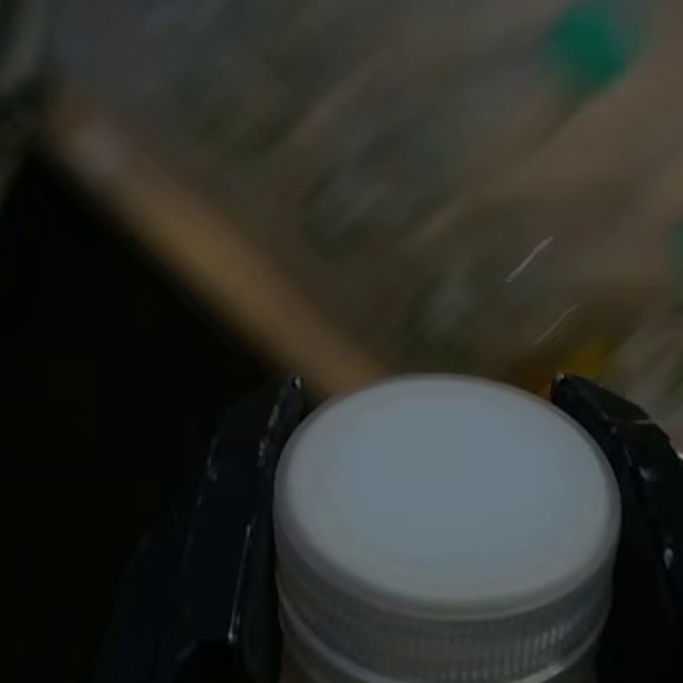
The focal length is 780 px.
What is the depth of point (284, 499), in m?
0.07
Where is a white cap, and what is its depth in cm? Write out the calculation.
Pixel: (446, 520)
Edge pixels: (277, 556), (614, 556)
Size in pixels = 614 − 277 = 337 px
Physical size ≈ 3.1 cm
Distance = focal length × physical size / size in pixels = 780 × 3.1 / 337 = 7.2 cm
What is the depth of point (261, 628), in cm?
6.8
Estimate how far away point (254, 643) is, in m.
0.07
